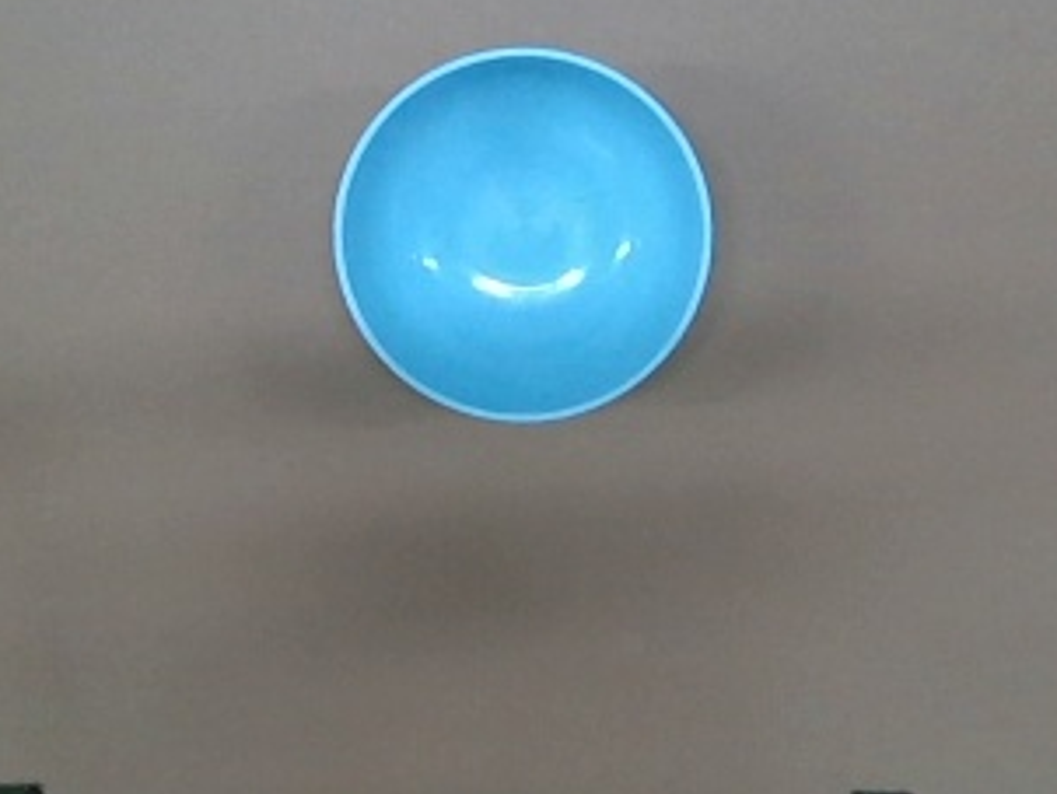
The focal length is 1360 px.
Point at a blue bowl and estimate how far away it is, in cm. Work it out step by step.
Pixel: (523, 222)
Opposite edges: (391, 366), (655, 101)
Size in pixels = sqrt((655 - 391)^2 + (366 - 101)^2) = 374 px
True size ≈ 13.5 cm
Depth = focal length * true size / size in pixels = 1360 * 13.5 / 374 = 49.1 cm
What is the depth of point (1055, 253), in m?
0.540
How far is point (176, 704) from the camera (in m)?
0.572
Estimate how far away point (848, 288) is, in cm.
54.2
